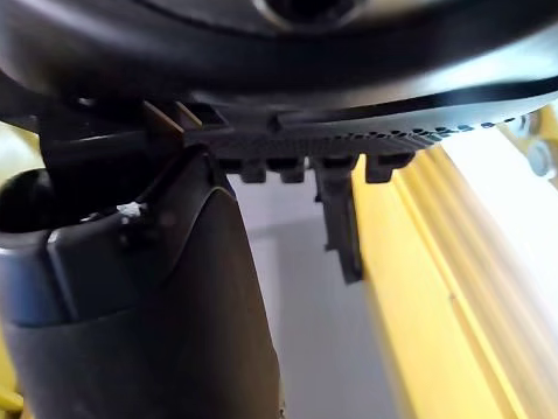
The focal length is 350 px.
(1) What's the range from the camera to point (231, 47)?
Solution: 4.9 cm
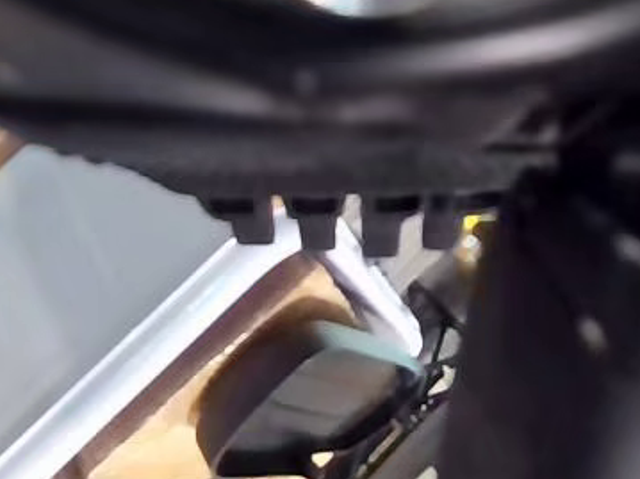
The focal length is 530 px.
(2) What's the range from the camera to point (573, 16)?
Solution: 4.4 cm
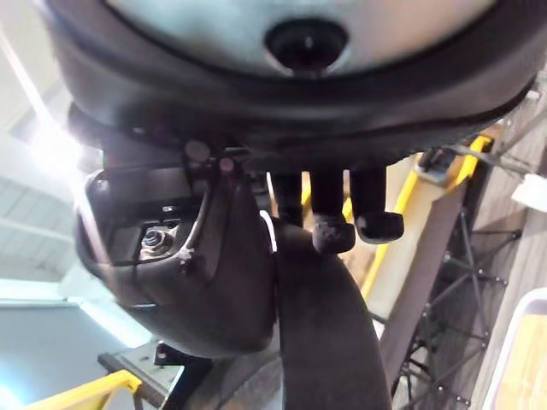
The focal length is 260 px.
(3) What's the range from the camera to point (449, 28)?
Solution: 4.2 cm
